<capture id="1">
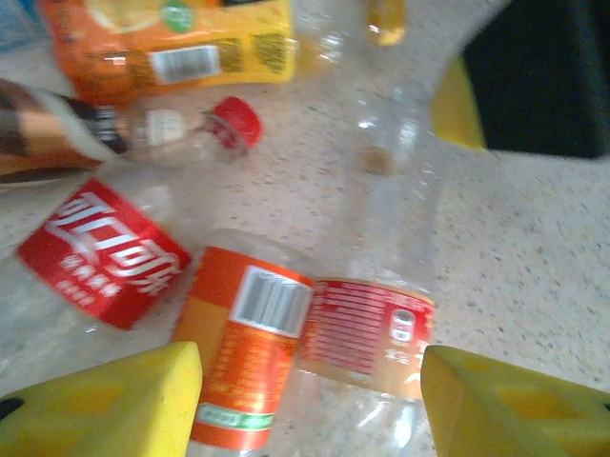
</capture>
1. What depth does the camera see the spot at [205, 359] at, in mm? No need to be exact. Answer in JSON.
{"result_mm": 149}
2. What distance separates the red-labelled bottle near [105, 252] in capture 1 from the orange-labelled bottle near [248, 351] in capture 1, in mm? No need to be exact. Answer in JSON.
{"result_mm": 72}
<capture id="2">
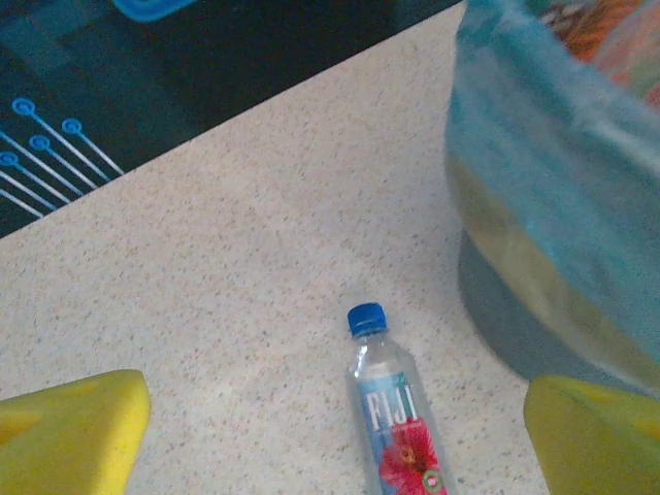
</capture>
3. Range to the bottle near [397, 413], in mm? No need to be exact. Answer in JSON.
{"result_mm": 277}
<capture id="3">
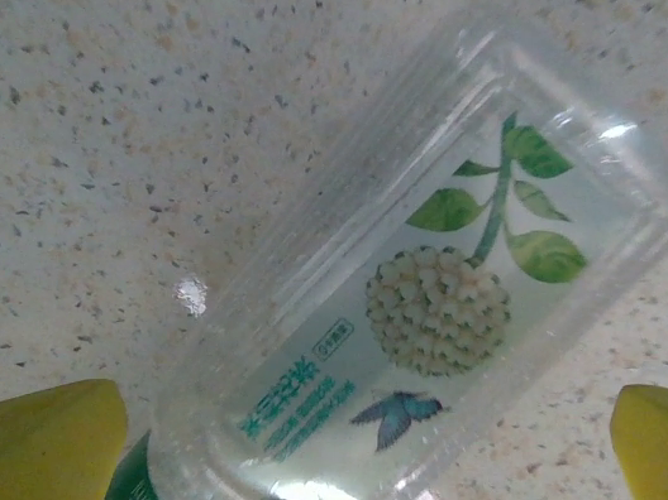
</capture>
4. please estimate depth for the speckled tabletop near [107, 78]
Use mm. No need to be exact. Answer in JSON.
{"result_mm": 134}
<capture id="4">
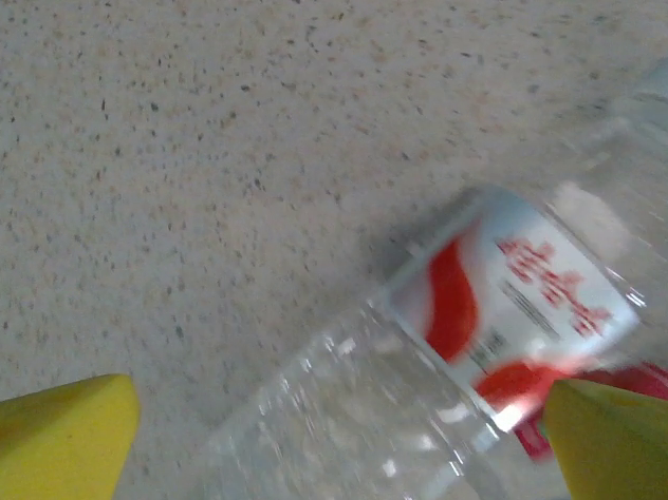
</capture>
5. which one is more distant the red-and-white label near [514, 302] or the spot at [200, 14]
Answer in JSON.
{"result": "spot at [200, 14]"}
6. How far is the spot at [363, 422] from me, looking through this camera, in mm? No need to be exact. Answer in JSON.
{"result_mm": 180}
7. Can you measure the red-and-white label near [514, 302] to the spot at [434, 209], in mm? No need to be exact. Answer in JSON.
{"result_mm": 72}
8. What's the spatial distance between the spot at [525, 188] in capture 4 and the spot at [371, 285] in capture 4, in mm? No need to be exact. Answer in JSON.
{"result_mm": 75}
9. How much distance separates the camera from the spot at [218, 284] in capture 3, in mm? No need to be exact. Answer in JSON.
{"result_mm": 144}
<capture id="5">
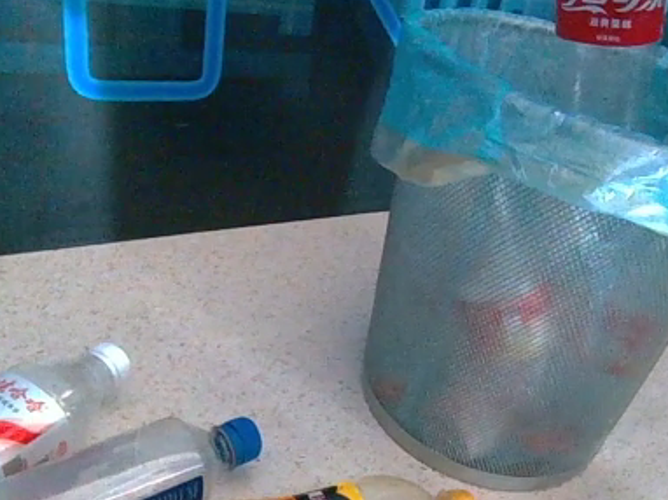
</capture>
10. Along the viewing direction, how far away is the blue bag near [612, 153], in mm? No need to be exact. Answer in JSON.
{"result_mm": 321}
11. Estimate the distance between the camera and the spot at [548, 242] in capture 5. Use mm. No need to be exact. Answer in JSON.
{"result_mm": 367}
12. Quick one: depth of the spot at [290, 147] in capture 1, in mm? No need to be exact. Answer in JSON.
{"result_mm": 245}
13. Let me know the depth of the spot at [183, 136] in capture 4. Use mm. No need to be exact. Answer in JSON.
{"result_mm": 188}
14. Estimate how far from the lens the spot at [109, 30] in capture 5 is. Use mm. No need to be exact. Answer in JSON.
{"result_mm": 590}
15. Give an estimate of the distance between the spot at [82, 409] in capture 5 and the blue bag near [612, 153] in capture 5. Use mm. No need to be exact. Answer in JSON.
{"result_mm": 353}
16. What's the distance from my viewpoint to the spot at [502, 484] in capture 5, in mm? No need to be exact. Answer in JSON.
{"result_mm": 482}
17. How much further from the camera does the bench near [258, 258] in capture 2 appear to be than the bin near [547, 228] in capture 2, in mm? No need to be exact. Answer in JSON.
{"result_mm": 294}
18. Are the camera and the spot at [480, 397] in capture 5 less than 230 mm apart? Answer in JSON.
{"result": false}
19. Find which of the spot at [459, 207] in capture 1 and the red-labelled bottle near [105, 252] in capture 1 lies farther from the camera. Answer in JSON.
{"result": "spot at [459, 207] in capture 1"}
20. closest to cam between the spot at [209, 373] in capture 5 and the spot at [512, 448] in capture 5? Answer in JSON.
{"result": "spot at [512, 448] in capture 5"}
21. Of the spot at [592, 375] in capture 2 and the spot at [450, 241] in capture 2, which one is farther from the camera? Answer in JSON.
{"result": "spot at [450, 241] in capture 2"}
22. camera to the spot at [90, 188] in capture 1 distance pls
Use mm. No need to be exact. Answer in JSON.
{"result_mm": 161}
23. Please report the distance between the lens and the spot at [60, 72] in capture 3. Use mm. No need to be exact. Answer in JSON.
{"result_mm": 135}
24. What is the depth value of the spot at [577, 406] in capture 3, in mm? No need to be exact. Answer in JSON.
{"result_mm": 144}
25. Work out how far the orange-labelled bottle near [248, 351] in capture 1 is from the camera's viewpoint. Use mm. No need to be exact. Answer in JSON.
{"result_mm": 152}
